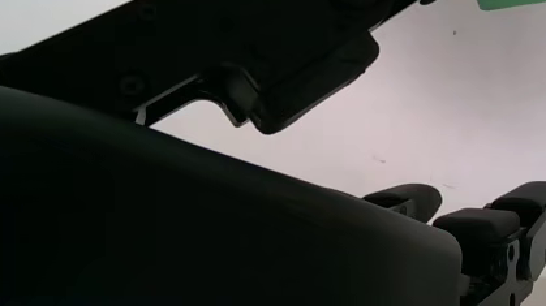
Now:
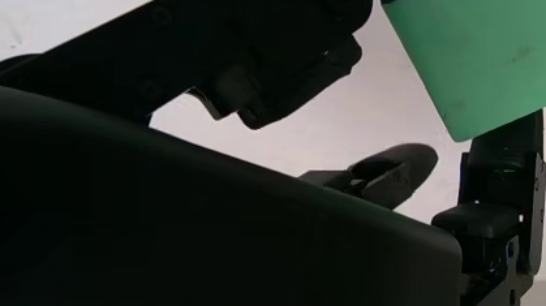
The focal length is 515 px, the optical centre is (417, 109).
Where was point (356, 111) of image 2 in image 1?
[535, 127]
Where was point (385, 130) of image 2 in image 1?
out of view
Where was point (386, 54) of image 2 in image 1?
out of view
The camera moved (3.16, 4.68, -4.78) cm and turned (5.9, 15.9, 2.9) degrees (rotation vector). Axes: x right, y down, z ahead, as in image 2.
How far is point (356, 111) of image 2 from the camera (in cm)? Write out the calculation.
In image 1: (535, 127)
Lens distortion: small
With the camera's turn undone = (535, 127) rotated by (-5.9, -15.9, -2.9) degrees = (392, 177)
Parallax in y = 177 - 111 = 66 px
Pixels from centre = 177 - 109 = 68 px
Depth = (focal length * move down - pixels from centre * move ahead) / parallax = (515 * 4.68 - 68 * (-4.78)) / 66 = (2410.2 - (-325.04)) / 66 = 2735.24 / 66 = 41.4 cm
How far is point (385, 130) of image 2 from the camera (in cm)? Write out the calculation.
In image 1: out of view, so can't triangulate
Depth by eye ≈ 43.5 cm
